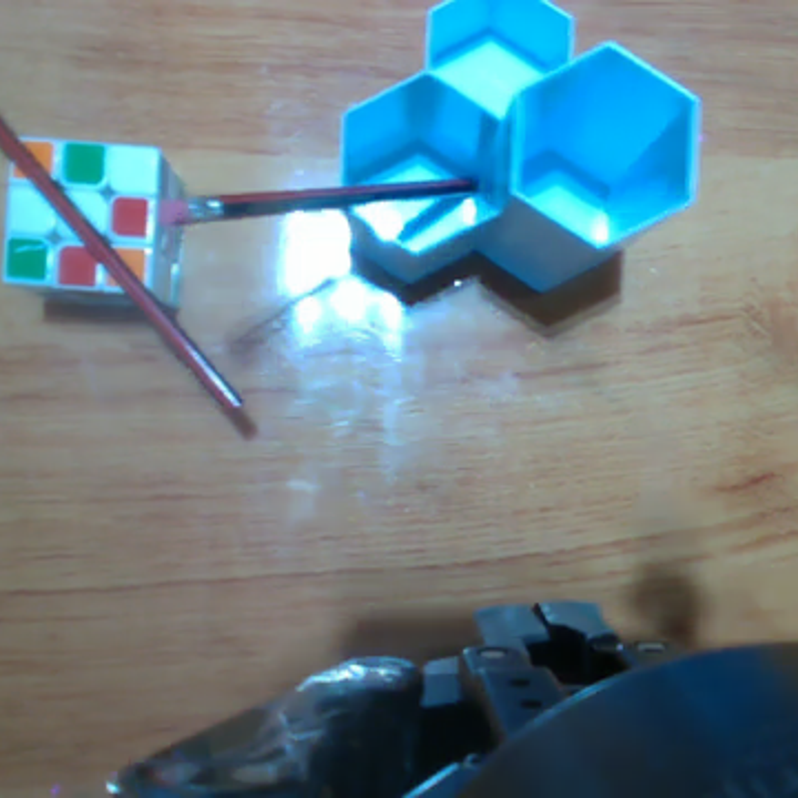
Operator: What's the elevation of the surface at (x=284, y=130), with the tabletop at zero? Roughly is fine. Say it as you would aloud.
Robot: zero inches
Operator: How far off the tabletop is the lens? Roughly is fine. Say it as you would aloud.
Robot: seventeen inches
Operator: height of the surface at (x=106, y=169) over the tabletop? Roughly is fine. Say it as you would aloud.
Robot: two inches
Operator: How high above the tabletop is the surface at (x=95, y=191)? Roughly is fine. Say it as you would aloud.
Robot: two inches
